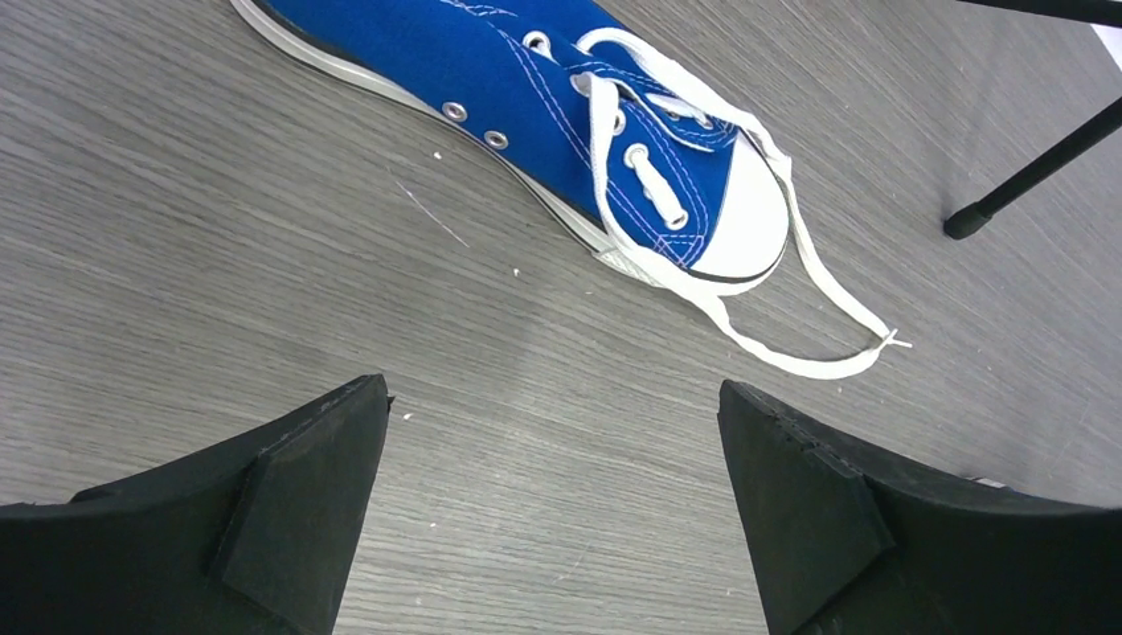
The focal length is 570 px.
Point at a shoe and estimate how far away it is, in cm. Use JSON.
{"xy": [656, 168], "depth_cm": 21.3}
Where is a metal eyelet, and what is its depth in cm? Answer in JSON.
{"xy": [454, 109], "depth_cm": 18.7}
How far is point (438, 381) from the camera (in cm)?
22.7
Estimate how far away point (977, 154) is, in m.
0.416
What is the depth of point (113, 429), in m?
0.177
